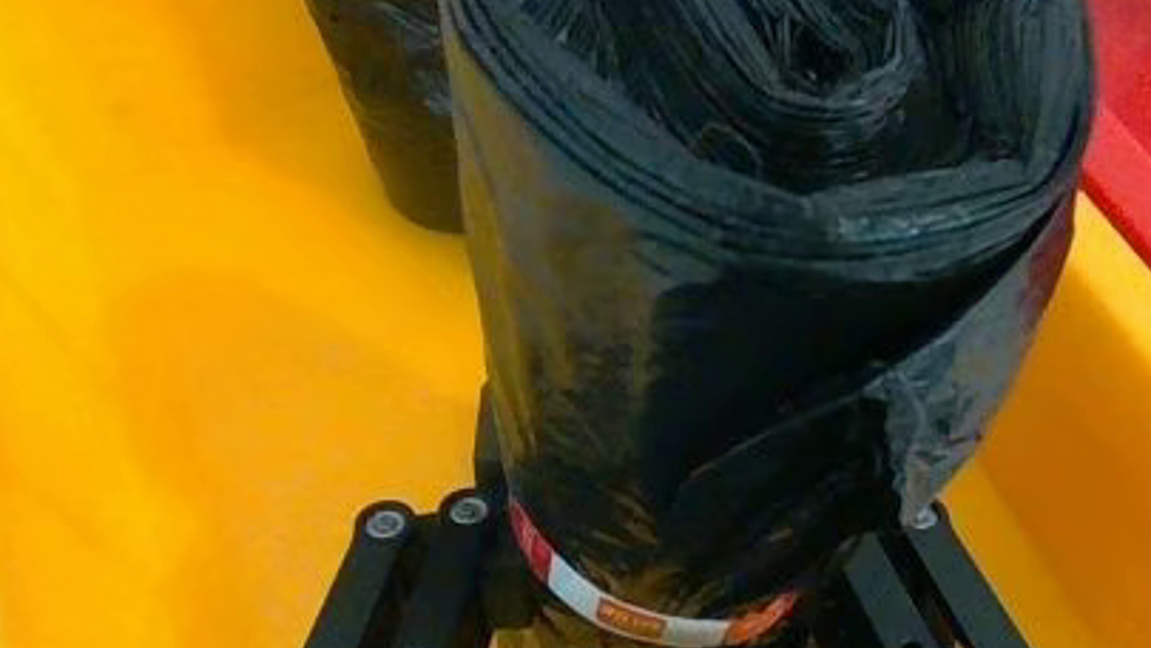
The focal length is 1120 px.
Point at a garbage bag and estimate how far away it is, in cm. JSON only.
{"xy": [771, 41], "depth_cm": 8.5}
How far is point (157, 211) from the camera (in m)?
0.260
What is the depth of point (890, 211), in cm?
7.2
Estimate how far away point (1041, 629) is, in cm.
20.0
